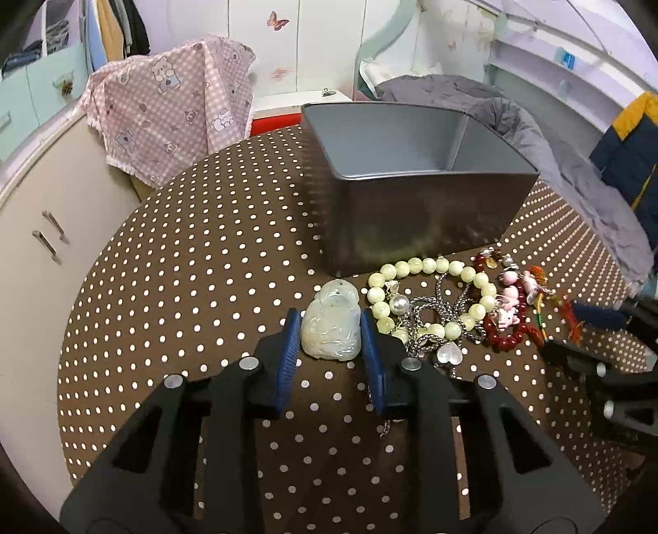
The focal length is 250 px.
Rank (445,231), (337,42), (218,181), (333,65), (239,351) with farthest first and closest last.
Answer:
(333,65), (337,42), (218,181), (445,231), (239,351)

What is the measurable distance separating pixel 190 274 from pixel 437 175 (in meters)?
0.15

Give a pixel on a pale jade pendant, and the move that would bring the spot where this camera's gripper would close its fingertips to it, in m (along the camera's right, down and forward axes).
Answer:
(331, 325), offset (0.001, -0.001, -0.013)

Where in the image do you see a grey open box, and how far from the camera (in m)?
[411, 197], 0.110 m

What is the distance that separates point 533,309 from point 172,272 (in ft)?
0.80

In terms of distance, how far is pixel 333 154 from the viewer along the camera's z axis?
0.599ft

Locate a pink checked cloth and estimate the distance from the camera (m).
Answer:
(173, 107), 0.610 m

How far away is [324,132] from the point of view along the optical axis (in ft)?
0.54

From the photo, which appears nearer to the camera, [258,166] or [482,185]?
[482,185]

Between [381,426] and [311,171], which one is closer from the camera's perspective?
[381,426]

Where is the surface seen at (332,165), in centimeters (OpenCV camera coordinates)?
(0.1, -3.5, 9.8)

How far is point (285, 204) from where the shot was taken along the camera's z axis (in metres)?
0.18

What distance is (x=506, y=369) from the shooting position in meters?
0.11

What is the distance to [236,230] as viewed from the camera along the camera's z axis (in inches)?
6.50

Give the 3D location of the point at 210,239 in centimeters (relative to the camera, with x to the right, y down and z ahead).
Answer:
(-8.1, -1.0, 15.9)

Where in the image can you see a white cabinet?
(37,230)

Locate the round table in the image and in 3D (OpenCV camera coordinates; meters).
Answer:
[185,267], at (-0.092, 0.009, 0.143)

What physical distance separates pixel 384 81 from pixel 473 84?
0.58 meters

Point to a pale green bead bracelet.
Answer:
[432,296]

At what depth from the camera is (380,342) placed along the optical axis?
92 millimetres

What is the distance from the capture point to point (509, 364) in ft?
0.36

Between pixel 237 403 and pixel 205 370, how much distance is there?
0.205ft

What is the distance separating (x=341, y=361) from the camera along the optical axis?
0.370ft
